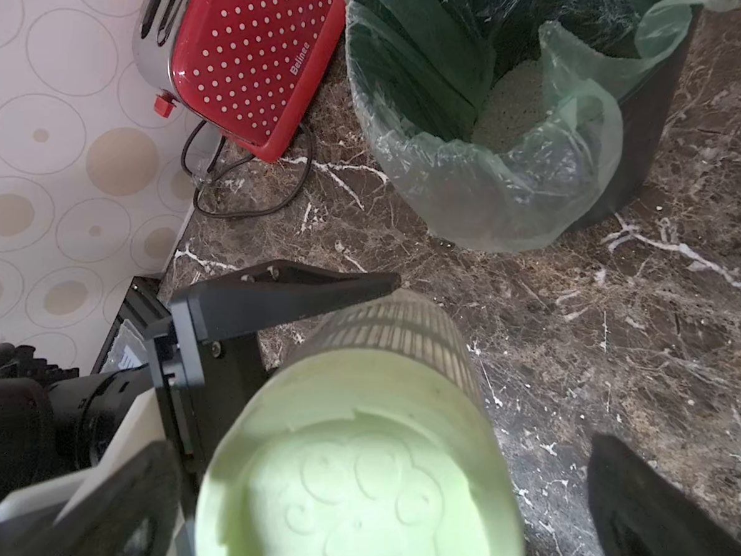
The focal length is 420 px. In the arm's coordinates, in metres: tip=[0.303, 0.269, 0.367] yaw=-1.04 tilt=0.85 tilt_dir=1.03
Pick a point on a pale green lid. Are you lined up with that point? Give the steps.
Pale green lid: pixel (354, 492)
Where the gripper would land if lowered vertically: (384, 461)
Error right in the image ≈ -0.004 m
Error up in the image ≈ -0.006 m
Image right, in the arm's axes = (cos(yaw), sin(yaw)) = (cos(-1.04), sin(-1.04)) = (0.506, -0.862)
Image up, in the arm's axes = (-sin(yaw), cos(yaw)) = (0.862, 0.506)
Move = error right × image right + error up × image up = -0.004 × (0.506, -0.862) + (-0.006) × (0.862, 0.506) = (-0.007, 0.000) m
New position = tip + move = (0.303, 0.269) + (-0.007, 0.000) = (0.296, 0.269) m
Length of the move = √((-0.007)² + 0.000²) = 0.007 m
Lined up (within 0.02 m)? 0.007 < 0.02, so yes
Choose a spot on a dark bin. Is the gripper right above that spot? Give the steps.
Dark bin: pixel (498, 212)
Where the gripper would land if lowered vertically: (384, 461)
Error right in the image ≈ 0.002 m
Error up in the image ≈ 0.083 m
Image right, in the arm's axes = (cos(yaw), sin(yaw)) = (cos(-1.04), sin(-1.04)) = (0.506, -0.862)
Image up, in the arm's axes = (-sin(yaw), cos(yaw)) = (0.862, 0.506)
Move = error right × image right + error up × image up = 0.002 × (0.506, -0.862) + 0.083 × (0.862, 0.506) = (0.073, 0.040) m
New position = tip + move = (0.303, 0.269) + (0.073, 0.040) = (0.376, 0.309) m
Length of the move = √(0.073² + 0.040²) = 0.083 m
Lined up (within 0.02 m)? 0.083 ≥ 0.02, so no
